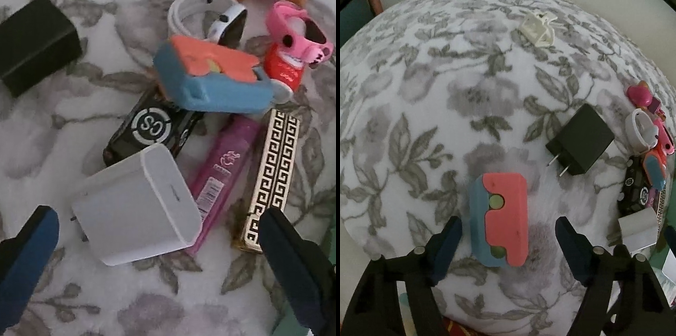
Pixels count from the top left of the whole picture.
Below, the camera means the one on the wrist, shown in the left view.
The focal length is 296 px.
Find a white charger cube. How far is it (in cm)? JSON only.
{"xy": [137, 203], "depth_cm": 10.9}
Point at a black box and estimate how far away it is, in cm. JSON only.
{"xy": [151, 126], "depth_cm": 13.8}
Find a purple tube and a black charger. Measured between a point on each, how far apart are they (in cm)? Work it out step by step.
Purple tube: pixel (223, 169), depth ≈ 14.9 cm
Black charger: pixel (31, 44), depth ≈ 15.0 cm
Gap across the image ≈ 12.4 cm
Depth gap = 15.0 − 14.9 = 0.1 cm
Total distance = √(gap across the image² + depth gap²) = √(12.4² + 0.1²) = 12.4 cm
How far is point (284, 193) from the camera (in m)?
0.142
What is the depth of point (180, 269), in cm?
13.7
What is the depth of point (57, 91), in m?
0.169
